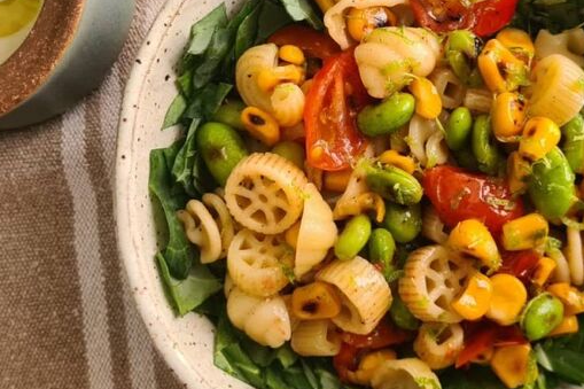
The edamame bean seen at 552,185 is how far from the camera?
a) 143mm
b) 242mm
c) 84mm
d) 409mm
d)
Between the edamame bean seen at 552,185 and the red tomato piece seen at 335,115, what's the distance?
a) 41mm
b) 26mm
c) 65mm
c)
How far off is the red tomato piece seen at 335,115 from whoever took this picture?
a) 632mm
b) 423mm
b)
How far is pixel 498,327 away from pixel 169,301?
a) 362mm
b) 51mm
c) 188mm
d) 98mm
d)
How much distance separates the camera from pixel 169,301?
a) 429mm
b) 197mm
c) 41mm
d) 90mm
a)
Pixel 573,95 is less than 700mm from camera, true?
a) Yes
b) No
a)
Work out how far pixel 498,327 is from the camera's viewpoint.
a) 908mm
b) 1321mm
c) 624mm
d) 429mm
d)
